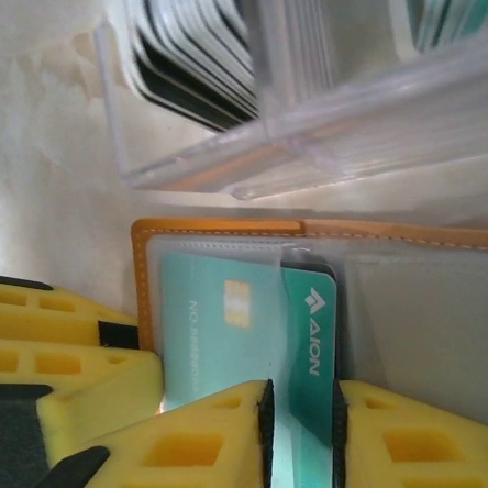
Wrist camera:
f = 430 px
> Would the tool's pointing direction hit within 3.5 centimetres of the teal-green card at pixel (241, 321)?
Yes.
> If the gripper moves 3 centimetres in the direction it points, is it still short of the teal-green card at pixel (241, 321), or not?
No.
